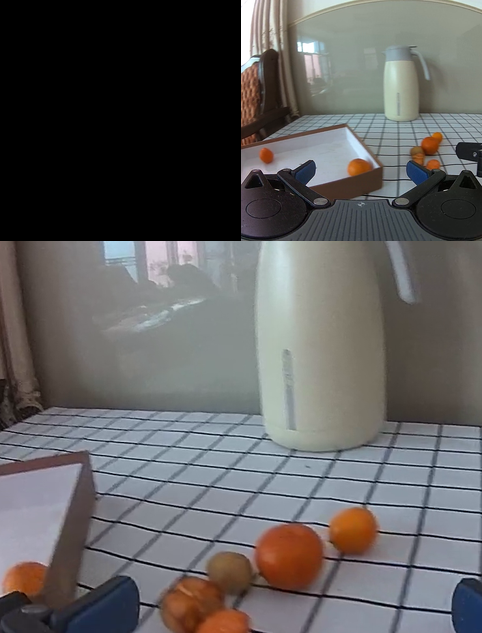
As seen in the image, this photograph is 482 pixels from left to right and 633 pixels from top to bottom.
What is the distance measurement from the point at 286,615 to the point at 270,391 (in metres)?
0.271

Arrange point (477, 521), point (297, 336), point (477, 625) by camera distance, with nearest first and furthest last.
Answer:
point (477, 625) → point (477, 521) → point (297, 336)

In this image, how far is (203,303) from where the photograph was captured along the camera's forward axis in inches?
25.41

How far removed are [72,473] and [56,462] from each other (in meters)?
0.018

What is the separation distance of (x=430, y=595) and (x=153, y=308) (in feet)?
1.833

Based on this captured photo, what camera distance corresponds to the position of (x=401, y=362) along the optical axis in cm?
55.1

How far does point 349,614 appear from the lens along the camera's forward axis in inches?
10.17

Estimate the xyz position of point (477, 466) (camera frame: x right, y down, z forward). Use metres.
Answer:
(0.218, 0.025, 0.412)

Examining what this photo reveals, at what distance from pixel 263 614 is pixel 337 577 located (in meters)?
0.056

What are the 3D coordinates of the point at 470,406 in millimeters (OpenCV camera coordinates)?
(270, -39, 529)

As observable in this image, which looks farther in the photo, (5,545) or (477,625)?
(5,545)

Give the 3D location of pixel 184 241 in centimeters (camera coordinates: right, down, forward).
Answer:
(-8.3, -26.8, 62.8)

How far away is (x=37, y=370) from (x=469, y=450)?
0.727 meters

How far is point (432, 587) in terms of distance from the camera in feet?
0.880

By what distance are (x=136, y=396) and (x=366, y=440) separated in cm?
39.5

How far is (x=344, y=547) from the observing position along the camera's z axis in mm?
308

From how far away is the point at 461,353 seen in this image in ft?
1.694

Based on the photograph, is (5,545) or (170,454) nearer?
(5,545)

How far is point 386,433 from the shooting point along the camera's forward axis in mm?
513

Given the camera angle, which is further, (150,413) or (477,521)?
(150,413)

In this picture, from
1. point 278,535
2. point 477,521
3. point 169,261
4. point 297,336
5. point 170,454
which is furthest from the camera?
point 169,261

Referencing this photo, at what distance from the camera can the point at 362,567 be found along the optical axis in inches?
11.74

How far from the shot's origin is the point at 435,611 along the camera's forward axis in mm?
248
